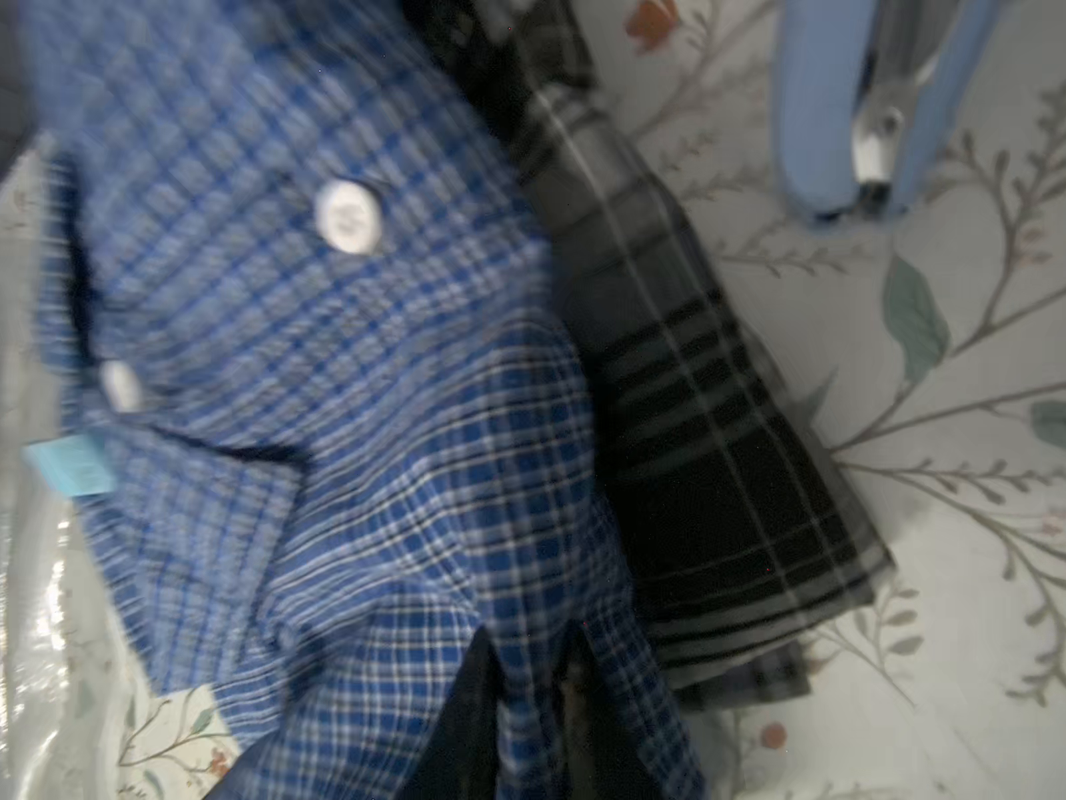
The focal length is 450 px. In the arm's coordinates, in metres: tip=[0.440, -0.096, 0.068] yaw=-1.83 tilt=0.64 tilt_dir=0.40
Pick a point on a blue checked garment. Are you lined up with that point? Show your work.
Blue checked garment: pixel (354, 504)
Going straight down, the gripper lands at: (538, 650)
Error right in the image ≈ -0.048 m
Error up in the image ≈ 0.026 m
Image right, in the arm's axes = (cos(yaw), sin(yaw)) = (cos(-1.83), sin(-1.83)) = (-0.256, -0.967)
Image up, in the arm's axes = (-sin(yaw), cos(yaw)) = (0.967, -0.256)
Move = error right × image right + error up × image up = -0.048 × (-0.256, -0.967) + 0.026 × (0.967, -0.256) = (0.037, 0.040) m
Goal = tip + move = (0.440, -0.096) + (0.037, 0.040) = (0.477, -0.056) m
Length of the move = √(0.037² + 0.040²) = 0.054 m
Lined up (within 0.02 m)? 0.054 ≥ 0.02, so no
